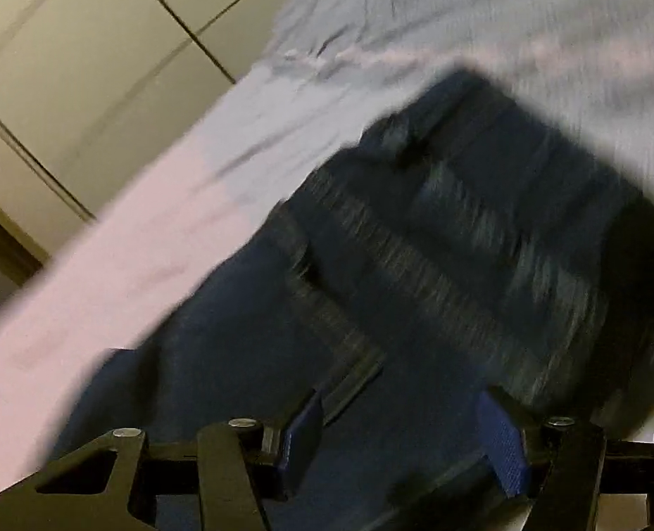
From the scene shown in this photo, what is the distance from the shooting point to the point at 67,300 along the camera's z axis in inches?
33.50

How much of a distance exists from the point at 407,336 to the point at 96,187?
2.202 m

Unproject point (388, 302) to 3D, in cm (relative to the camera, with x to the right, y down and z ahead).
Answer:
(2.6, 1.6, 22.2)

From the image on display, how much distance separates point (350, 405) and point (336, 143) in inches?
14.17

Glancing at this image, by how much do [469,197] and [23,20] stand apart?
2298 mm

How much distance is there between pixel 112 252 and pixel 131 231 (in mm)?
50

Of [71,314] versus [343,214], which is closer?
[343,214]

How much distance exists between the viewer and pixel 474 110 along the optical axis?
23.2 centimetres

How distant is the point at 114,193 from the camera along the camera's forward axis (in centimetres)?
214.4

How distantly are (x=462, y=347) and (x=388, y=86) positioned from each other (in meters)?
0.413

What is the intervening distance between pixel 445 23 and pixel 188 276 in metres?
0.411

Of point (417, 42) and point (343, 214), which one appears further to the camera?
point (417, 42)

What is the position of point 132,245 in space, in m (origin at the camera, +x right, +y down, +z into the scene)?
(-0.305, -0.031, 0.781)

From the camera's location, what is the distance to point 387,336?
0.213 meters

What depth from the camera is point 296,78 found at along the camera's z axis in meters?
0.827

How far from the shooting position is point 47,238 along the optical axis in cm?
210.5

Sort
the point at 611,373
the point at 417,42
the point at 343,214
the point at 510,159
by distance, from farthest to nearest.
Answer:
the point at 417,42
the point at 343,214
the point at 510,159
the point at 611,373

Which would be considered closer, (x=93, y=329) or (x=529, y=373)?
(x=529, y=373)

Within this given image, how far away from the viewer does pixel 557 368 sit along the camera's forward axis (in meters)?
0.153

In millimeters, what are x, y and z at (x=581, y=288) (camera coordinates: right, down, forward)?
(83, 8, 158)

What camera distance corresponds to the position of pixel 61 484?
0.242 feet

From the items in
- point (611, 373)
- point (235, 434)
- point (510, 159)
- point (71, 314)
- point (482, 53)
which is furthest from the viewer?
point (71, 314)

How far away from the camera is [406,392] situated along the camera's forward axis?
0.192m
